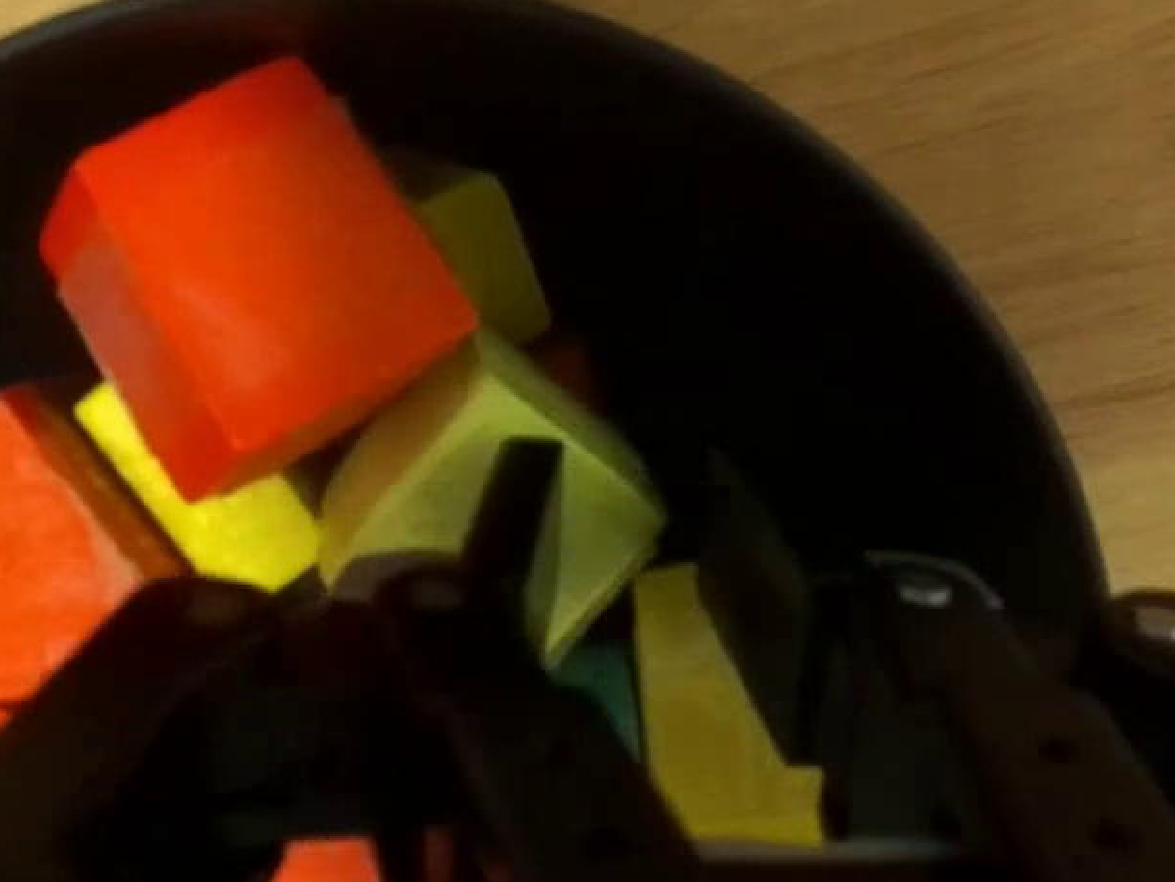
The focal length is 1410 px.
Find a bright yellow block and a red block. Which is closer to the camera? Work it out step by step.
Bright yellow block: pixel (241, 530), depth ≈ 17.4 cm
Red block: pixel (259, 289), depth ≈ 15.2 cm
Depths: 15.2 < 17.4
Closer to the camera: red block
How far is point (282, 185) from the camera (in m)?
0.155
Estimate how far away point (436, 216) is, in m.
0.173
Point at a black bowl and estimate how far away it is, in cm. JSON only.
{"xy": [798, 347], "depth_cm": 17.6}
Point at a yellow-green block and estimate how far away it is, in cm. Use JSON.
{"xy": [403, 492], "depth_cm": 15.6}
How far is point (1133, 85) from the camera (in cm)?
19.8
